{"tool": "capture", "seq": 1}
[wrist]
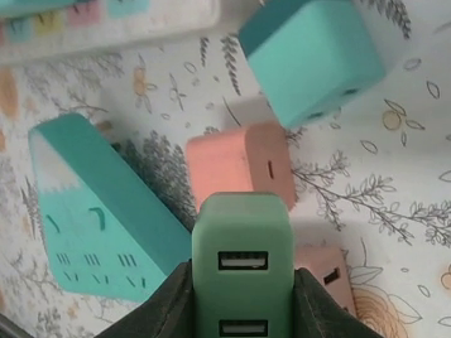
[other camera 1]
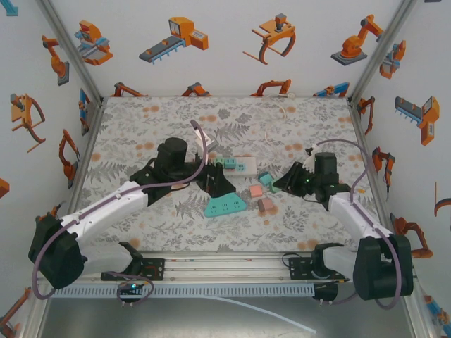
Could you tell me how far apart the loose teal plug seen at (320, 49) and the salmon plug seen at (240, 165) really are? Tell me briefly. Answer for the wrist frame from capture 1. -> Around 0.061 m, point to point.
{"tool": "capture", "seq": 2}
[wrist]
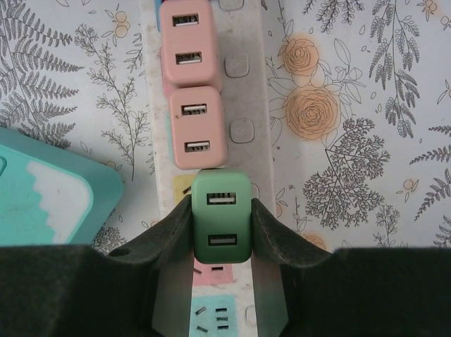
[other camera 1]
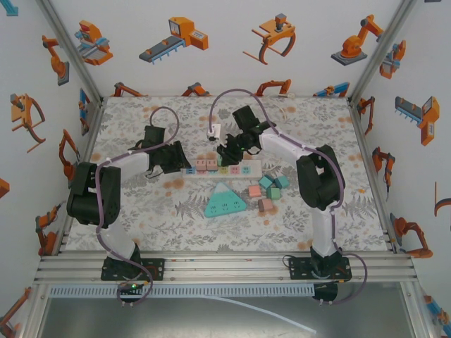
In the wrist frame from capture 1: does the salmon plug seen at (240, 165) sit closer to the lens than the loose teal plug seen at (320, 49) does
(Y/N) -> N
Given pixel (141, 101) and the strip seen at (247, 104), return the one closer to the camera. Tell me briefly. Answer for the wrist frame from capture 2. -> The strip seen at (247, 104) is in front.
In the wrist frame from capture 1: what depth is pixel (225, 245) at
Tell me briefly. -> It's 0.122 m away.
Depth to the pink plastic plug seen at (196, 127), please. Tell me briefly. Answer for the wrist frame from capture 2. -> The camera is 0.133 m from the pink plastic plug seen at (196, 127).
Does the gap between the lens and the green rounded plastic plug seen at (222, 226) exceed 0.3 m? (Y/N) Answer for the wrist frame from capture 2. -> N
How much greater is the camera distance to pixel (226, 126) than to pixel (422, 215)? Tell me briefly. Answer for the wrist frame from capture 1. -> It's 0.069 m farther away.
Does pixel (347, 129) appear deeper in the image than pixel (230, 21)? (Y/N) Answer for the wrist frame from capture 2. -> Y
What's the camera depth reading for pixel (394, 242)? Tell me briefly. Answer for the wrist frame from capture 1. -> Somewhere near 0.196 m.
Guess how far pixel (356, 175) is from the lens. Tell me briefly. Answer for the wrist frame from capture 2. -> The camera is 0.207 m from pixel (356, 175).
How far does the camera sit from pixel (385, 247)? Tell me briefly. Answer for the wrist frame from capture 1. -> Pixel (385, 247) sits about 0.199 m away.
